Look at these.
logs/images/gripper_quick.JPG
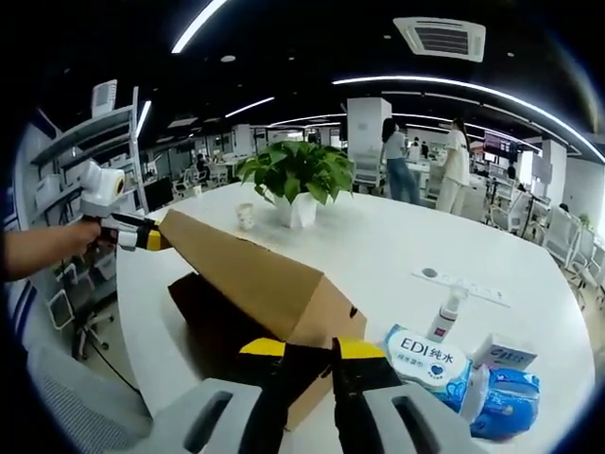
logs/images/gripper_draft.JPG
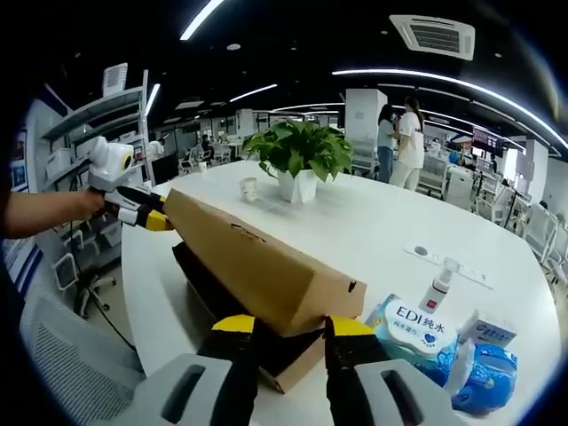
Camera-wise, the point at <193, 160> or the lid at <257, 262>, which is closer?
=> Going with the lid at <257, 262>.
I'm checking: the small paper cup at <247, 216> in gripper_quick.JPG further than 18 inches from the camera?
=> yes
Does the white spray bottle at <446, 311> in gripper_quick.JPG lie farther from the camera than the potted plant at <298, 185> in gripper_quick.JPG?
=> no
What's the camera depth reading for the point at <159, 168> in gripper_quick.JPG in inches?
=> 182.1 inches.
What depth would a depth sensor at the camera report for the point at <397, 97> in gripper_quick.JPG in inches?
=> 160.1 inches or so.
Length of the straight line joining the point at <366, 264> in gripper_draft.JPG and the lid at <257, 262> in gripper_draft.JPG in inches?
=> ~13.1 inches
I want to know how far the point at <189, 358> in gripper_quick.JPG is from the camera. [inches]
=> Around 9.6 inches.
